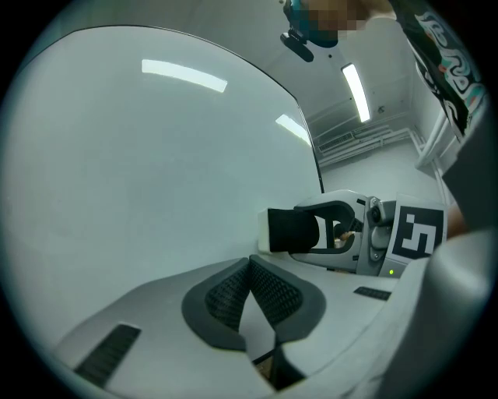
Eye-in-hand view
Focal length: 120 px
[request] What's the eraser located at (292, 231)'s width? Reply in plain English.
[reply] A grasp on the eraser located at (292, 231) requires a jaw opening of about 5.4 centimetres.
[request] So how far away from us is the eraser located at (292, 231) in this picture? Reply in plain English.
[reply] In camera coordinates, the eraser located at (292, 231) has a depth of 14.2 centimetres.
